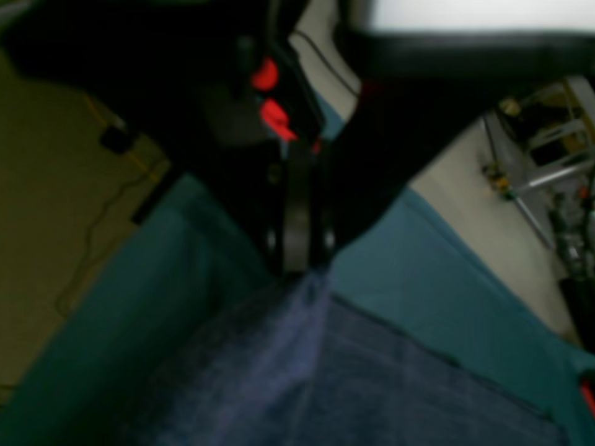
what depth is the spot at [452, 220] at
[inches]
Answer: Around 17.1 inches.
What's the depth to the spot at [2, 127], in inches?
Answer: 32.6 inches, roughly.
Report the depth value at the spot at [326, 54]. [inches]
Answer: I'd estimate 14.4 inches.
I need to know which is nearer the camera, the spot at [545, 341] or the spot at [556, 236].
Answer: That's the spot at [545, 341].
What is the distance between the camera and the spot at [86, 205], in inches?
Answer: The depth is 34.9 inches.
